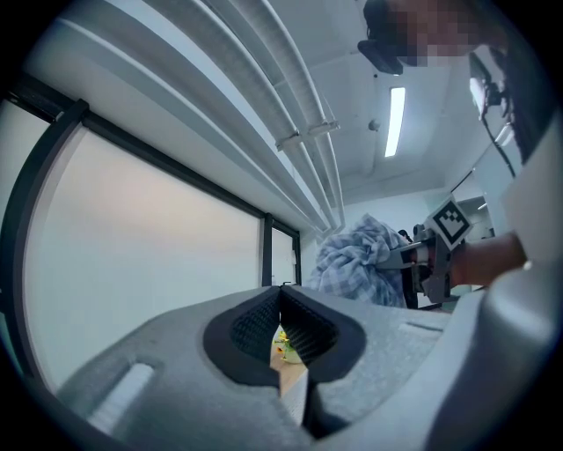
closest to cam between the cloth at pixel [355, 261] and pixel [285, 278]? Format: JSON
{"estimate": "cloth at pixel [355, 261]"}

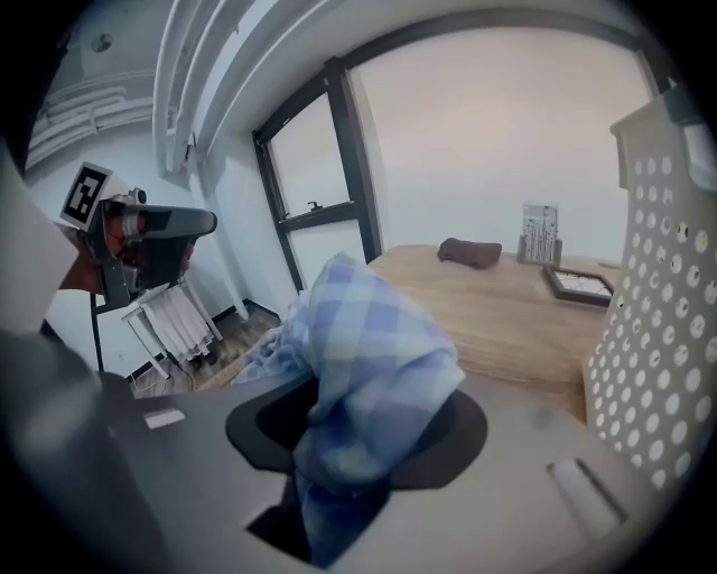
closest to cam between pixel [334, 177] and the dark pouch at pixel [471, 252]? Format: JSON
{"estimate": "dark pouch at pixel [471, 252]"}

